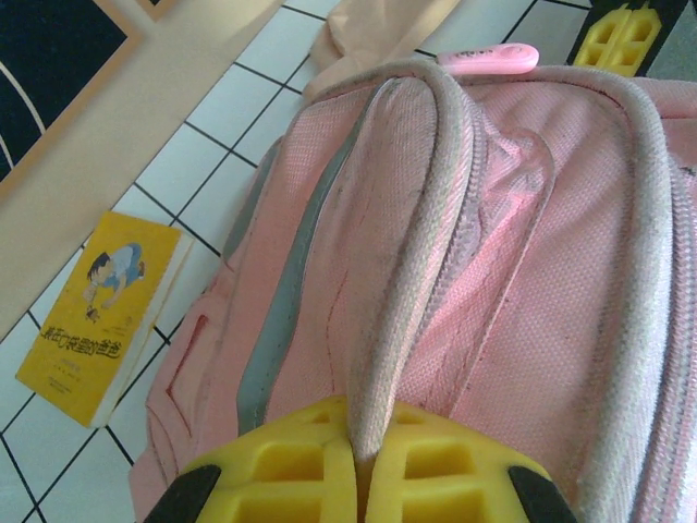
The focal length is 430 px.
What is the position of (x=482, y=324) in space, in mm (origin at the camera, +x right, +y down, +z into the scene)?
(32, 14, 102)

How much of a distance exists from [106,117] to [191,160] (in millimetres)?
98

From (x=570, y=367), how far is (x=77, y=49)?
20.13 inches

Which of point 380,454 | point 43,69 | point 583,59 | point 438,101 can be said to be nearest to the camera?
point 380,454

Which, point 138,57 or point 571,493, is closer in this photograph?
point 571,493

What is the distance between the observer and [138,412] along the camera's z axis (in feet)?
1.355

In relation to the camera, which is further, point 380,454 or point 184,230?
point 184,230

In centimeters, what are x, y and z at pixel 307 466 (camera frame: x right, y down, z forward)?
(-0.7, 3.4, 7.3)

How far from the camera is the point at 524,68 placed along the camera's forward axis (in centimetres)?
13.3

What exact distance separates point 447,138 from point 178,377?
35.2 cm

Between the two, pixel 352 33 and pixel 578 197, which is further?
pixel 352 33

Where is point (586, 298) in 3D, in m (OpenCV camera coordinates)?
(0.054, 0.008, 0.097)

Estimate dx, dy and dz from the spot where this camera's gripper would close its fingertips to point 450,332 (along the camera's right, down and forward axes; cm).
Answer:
(2.3, -1.8, 0.7)

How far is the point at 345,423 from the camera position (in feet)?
0.257

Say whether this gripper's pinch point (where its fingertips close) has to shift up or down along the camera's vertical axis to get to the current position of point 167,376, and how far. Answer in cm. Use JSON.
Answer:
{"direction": "down", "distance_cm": 6.5}

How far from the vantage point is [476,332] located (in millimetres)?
101

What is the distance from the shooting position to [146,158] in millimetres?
529

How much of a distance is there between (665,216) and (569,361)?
39mm

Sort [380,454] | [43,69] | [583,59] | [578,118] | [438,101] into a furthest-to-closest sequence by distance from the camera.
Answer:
[43,69]
[583,59]
[578,118]
[438,101]
[380,454]

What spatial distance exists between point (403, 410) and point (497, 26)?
18.23 inches

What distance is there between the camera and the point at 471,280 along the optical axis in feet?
0.336

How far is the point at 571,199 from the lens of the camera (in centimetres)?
10.8

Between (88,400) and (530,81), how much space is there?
1.513 feet

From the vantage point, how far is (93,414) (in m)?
0.410

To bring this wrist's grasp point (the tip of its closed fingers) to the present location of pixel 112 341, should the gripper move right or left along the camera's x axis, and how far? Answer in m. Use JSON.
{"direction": "left", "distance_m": 0.239}

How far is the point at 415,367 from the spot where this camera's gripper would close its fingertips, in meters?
0.018

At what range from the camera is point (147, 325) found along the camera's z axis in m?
0.437
